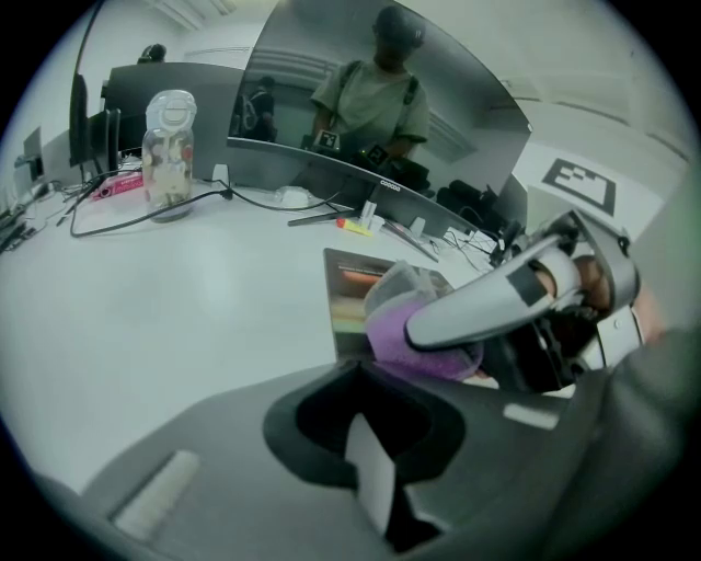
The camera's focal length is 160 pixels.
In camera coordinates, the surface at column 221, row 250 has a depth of 161 millimetres.
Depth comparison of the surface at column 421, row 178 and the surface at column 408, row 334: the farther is the surface at column 421, row 178.
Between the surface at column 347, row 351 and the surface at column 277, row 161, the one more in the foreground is the surface at column 347, row 351.
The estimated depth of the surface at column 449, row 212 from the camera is 357 millimetres.
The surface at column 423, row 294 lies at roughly 100 millimetres from the camera.
